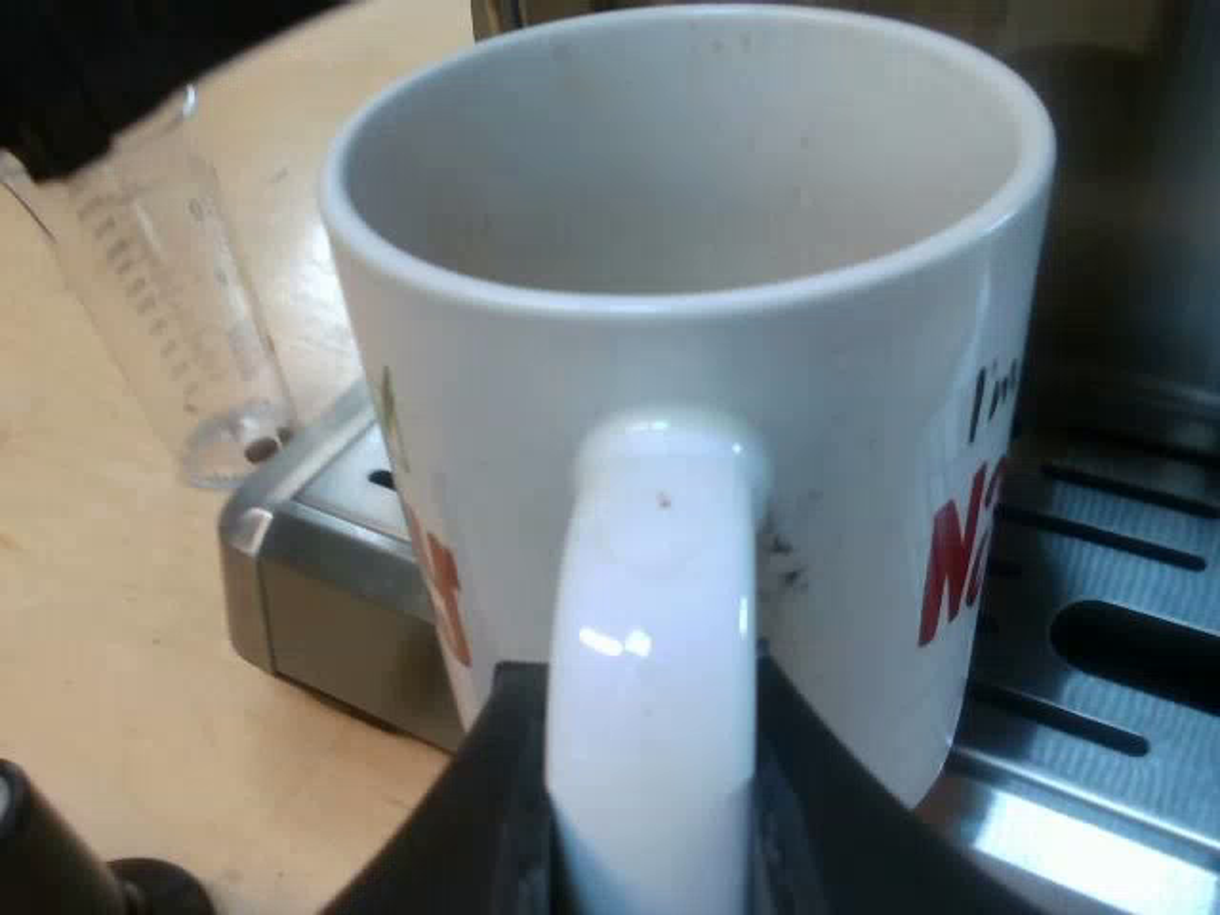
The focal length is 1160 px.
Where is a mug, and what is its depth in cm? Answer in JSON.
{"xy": [689, 267], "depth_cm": 18.4}
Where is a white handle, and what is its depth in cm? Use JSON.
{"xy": [650, 706], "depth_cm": 8.8}
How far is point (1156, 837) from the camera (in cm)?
19.3
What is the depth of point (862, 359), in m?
0.116
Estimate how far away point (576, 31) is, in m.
0.164
